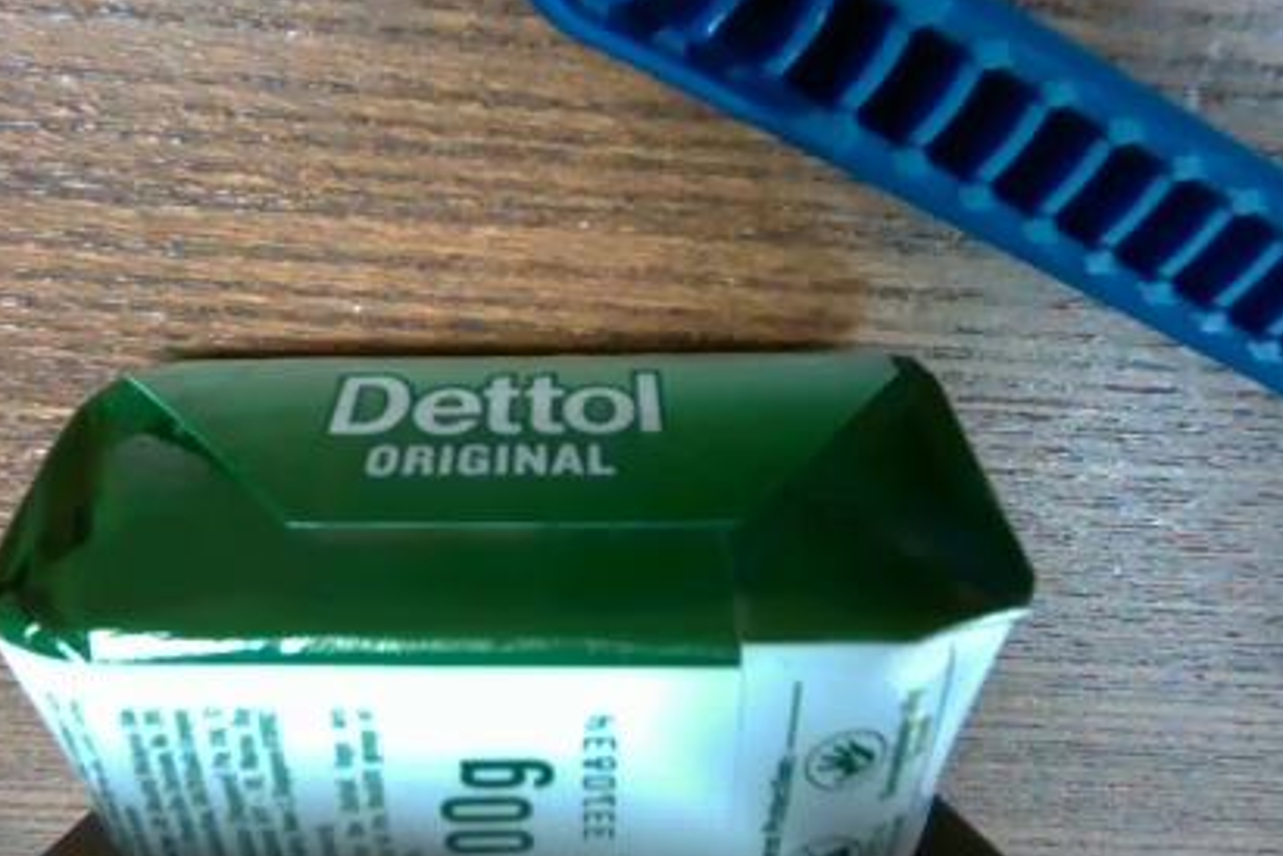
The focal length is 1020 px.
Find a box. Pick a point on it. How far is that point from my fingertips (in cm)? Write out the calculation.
Where the fingertips would meet: at (523, 754), depth ~ 9.5 cm
Box: at (504, 642), depth ~ 4.9 cm
Forward = object depth - fingertip depth = 4.9 - 9.5 = -4.6 cm
Right of the fingertips ~ 0.0 cm
Down from the fingertips ~ -2.2 cm
Straight-line distance = sqrt(forward**2 + right**2 + down**2) = sqrt((-4.6)**2 + 0.0**2 + (-2.2)**2) = 5.1 cm
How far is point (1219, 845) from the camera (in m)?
0.107
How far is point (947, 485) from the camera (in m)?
0.056
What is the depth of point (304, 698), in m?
0.051
